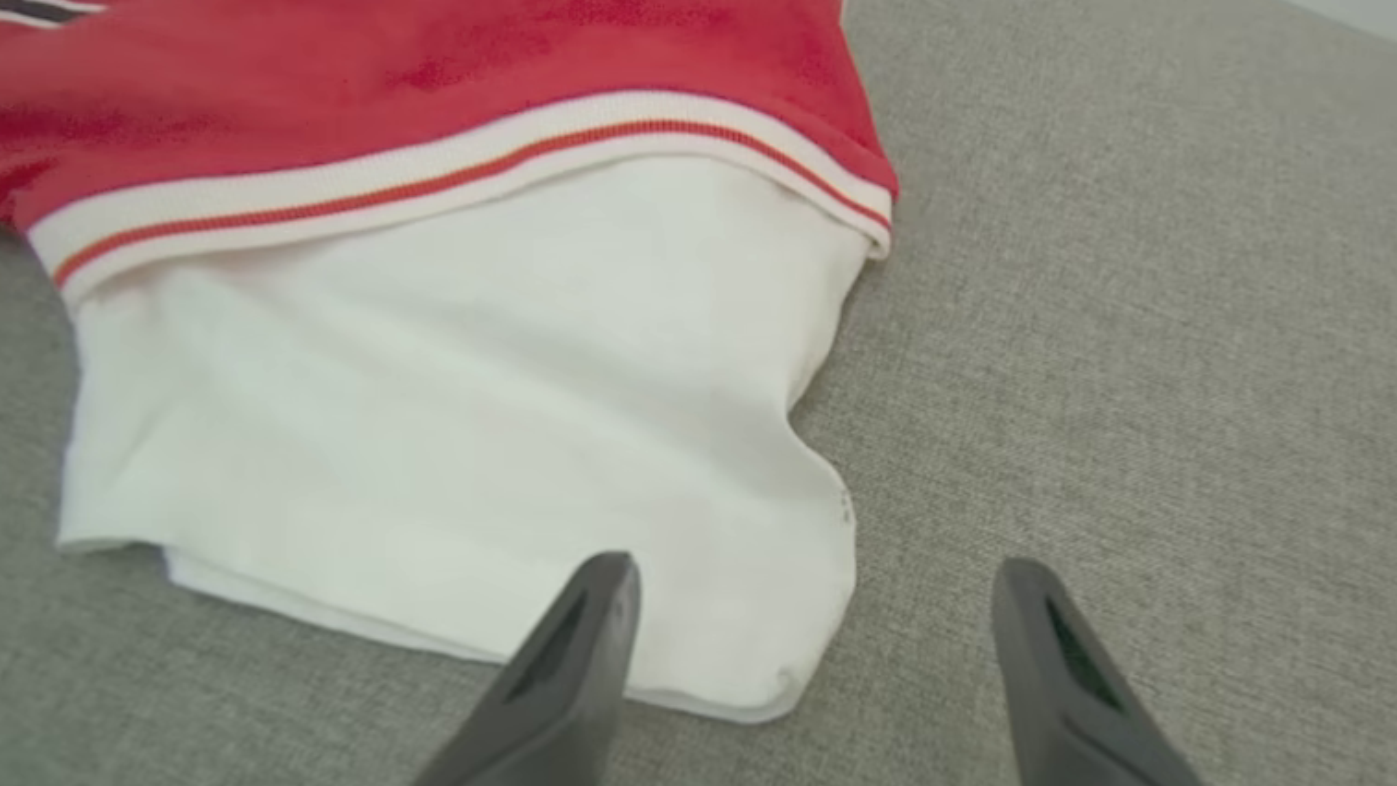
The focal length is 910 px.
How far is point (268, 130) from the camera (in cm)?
16.3
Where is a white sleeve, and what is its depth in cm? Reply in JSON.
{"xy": [458, 438], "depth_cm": 15.5}
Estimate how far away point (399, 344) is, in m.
0.159
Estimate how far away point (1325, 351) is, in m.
0.206
